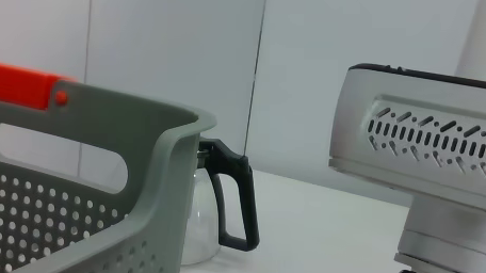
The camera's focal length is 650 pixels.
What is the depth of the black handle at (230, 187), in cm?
63.9
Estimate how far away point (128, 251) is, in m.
0.287
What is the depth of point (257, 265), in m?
0.641
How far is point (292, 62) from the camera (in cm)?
97.1
